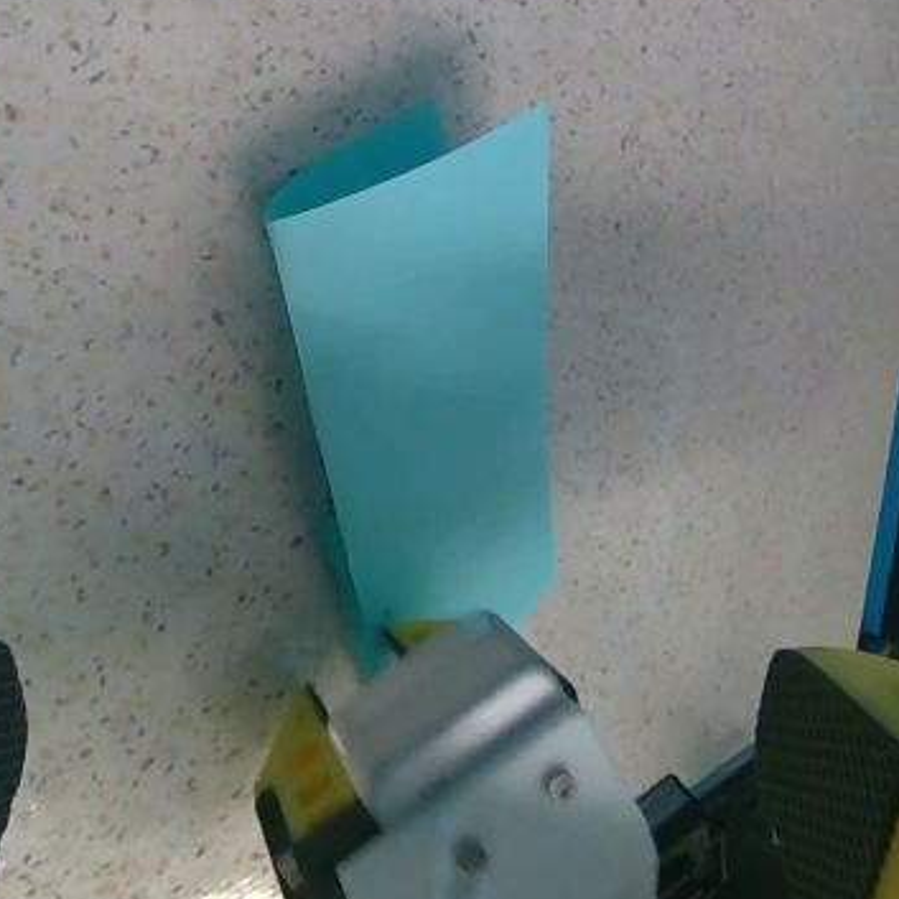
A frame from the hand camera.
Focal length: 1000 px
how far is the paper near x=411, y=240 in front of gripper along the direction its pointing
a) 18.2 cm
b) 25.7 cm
a) 18.2 cm
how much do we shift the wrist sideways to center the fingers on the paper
Right: 0.5 cm
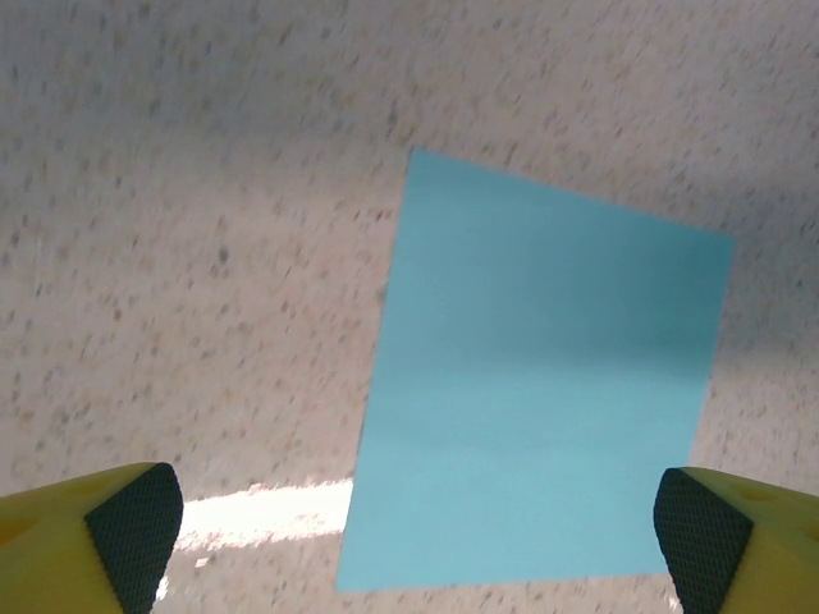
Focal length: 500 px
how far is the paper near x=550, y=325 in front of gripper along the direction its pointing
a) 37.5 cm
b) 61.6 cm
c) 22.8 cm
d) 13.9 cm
d) 13.9 cm
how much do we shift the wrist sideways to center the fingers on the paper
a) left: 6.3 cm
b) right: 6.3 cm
b) right: 6.3 cm
